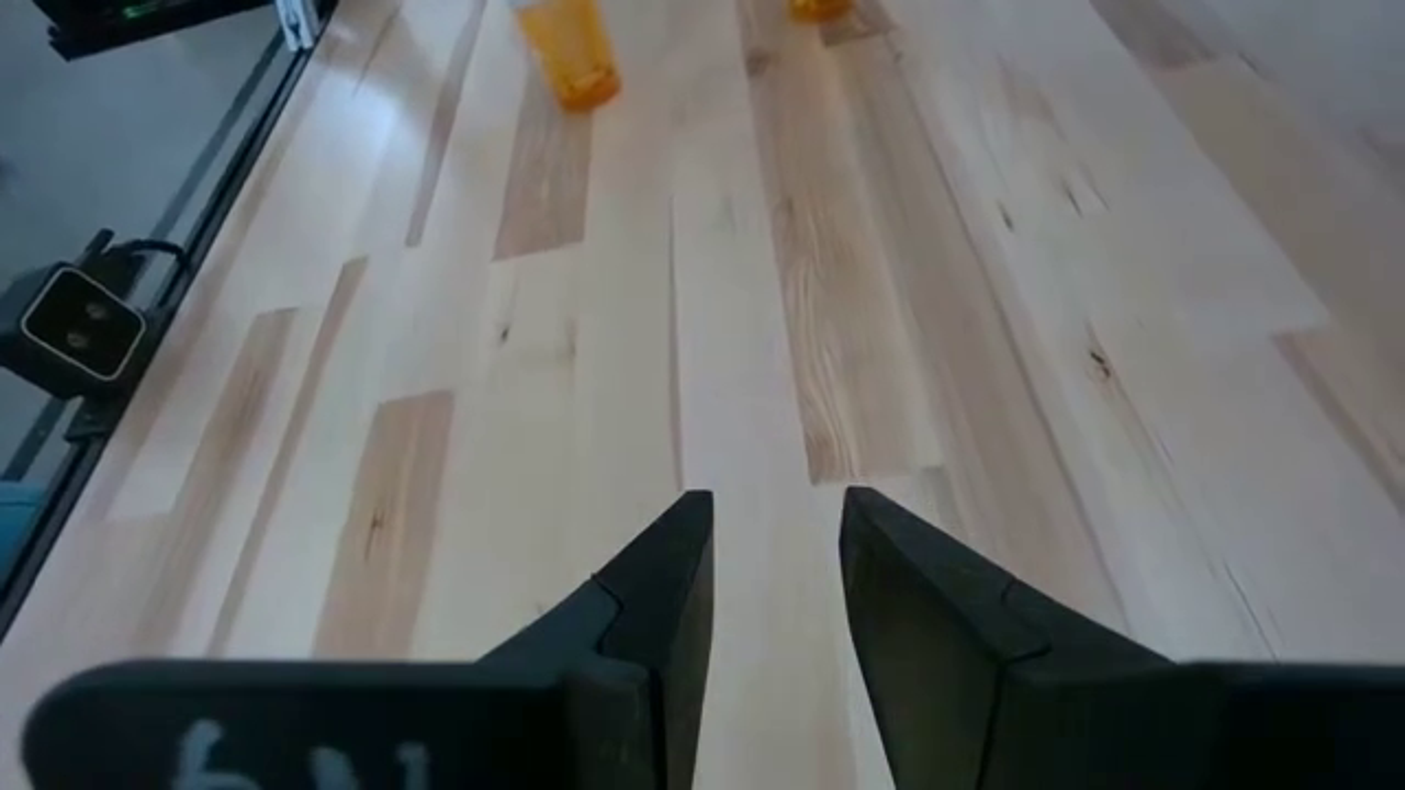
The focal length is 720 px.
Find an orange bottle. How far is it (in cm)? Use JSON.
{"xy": [587, 55], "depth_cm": 38.1}
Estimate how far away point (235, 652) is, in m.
0.250
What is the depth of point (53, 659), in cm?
26.7
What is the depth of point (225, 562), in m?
0.275
